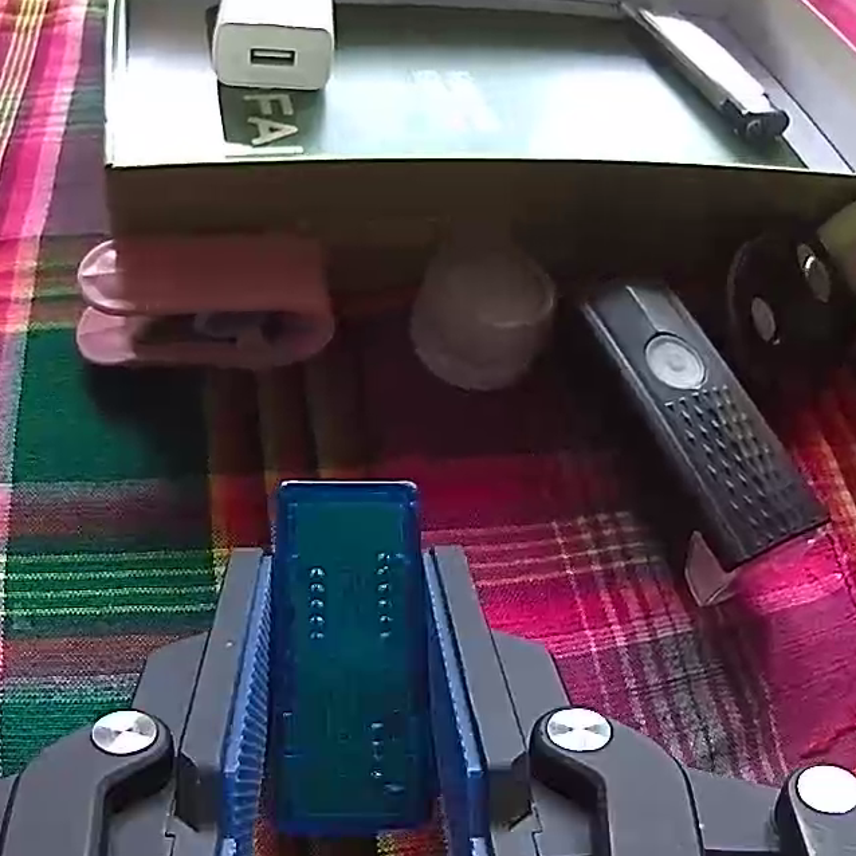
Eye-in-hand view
Q1. Which way along the image's horizontal axis does the translucent blue rectangular block at pixel (349, 629) need to go to meet the pink clip? Reply with left or right.
A1. left

Q2. If the white charger stays put, which way does the black remote-like bar go to reach it, right or left?
A2. left

Q3. To get to the white cap at pixel (483, 314) in this view, which way must the white charger slide, left or right?
A3. right

Q4. Which way in the image, up or down, should the robot move the translucent blue rectangular block at pixel (349, 629) to put it at the pink clip?
A4. up

Q5. To get to the green open box at pixel (476, 193) in this view, which way must the black remote-like bar slide, left or right?
A5. left

